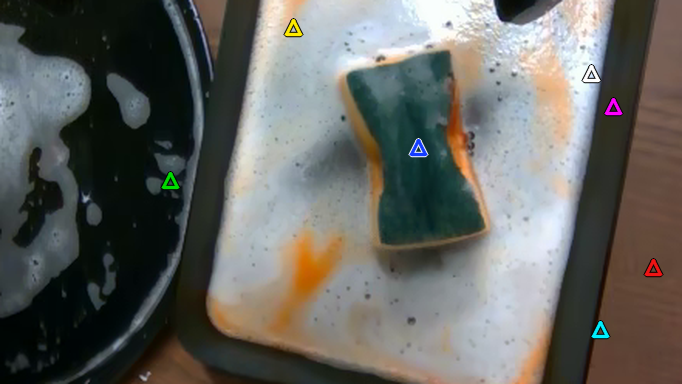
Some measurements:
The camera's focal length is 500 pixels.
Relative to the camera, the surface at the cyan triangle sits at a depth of 260 millimetres.
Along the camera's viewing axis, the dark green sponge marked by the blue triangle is 239 millimetres out.
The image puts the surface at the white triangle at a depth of 253 millimetres.
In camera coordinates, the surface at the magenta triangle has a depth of 251 millimetres.
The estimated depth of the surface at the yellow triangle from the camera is 270 millimetres.
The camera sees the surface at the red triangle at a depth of 257 millimetres.
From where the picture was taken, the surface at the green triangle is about 281 millimetres away.
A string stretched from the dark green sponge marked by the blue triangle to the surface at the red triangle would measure 127 millimetres.
